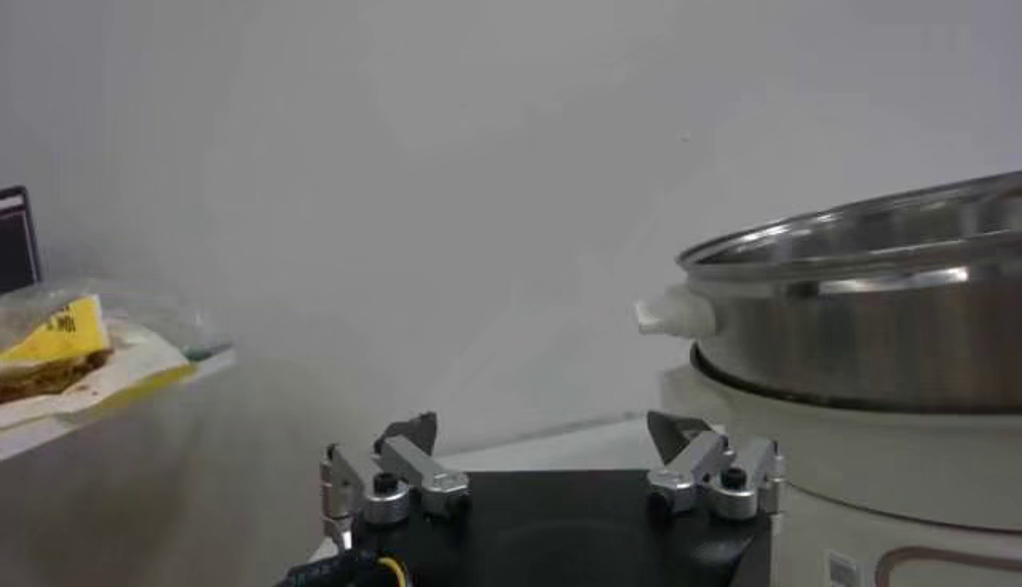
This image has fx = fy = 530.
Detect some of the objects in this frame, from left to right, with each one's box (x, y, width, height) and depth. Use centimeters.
- yellow food package: [0, 295, 110, 73]; 44.6 cm
- clear plastic bag: [0, 278, 232, 84]; 42.9 cm
- black screen device: [0, 187, 42, 107]; 65.6 cm
- stainless steel steamer pot: [636, 172, 386, 241]; 21.8 cm
- white electric cooker: [636, 174, 386, 413]; 23.1 cm

